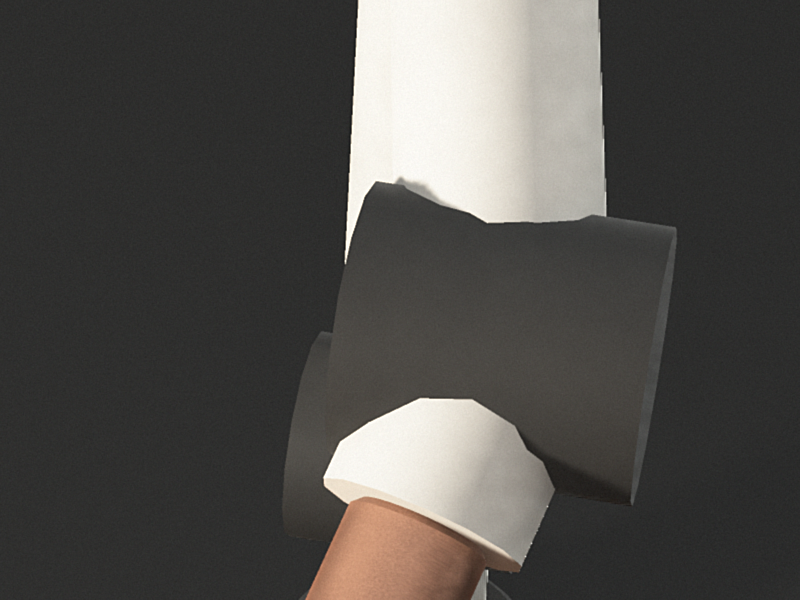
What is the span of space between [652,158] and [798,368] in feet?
0.64

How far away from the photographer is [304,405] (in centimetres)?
136.3

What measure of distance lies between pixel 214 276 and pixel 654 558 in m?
0.32

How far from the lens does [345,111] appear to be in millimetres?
1853

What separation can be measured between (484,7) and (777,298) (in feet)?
2.41

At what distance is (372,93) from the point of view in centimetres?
126.0

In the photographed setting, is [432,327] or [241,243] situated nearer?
[432,327]

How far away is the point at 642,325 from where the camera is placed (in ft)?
3.25

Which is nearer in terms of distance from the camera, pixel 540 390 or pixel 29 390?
pixel 540 390

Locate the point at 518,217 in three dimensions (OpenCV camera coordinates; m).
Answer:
(0.040, -0.028, 1.018)

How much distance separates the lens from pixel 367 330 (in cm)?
100.0

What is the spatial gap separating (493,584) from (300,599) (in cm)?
9.9

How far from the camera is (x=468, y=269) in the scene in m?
1.00

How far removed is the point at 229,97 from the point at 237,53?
4.4 cm

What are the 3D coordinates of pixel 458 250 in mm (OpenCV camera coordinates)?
(20, -17, 1006)

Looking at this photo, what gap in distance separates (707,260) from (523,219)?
2.488ft

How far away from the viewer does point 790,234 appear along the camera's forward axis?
1.78 m

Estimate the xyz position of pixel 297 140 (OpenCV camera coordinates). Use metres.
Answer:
(-0.063, -0.097, 1.832)

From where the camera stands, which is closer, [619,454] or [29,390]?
[619,454]

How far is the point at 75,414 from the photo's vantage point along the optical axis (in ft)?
5.44

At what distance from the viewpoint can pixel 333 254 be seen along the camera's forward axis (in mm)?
1758
